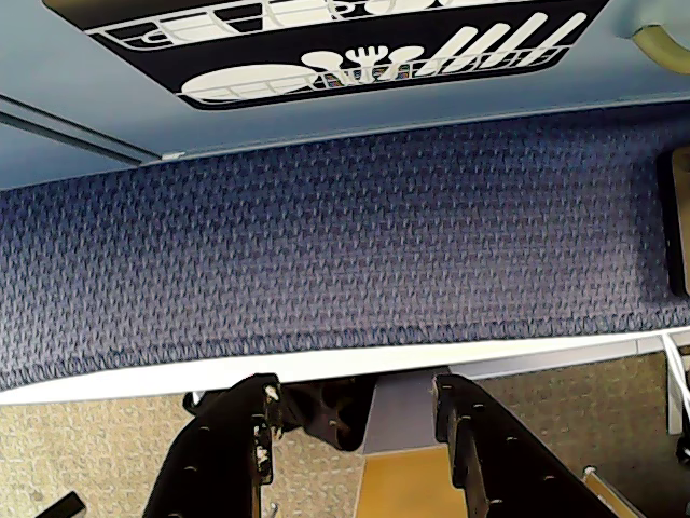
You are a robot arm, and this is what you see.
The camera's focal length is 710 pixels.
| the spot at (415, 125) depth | 0.300 m |
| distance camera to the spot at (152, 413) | 1.052 m |
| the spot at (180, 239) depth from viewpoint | 0.306 m |
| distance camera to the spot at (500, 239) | 0.305 m |
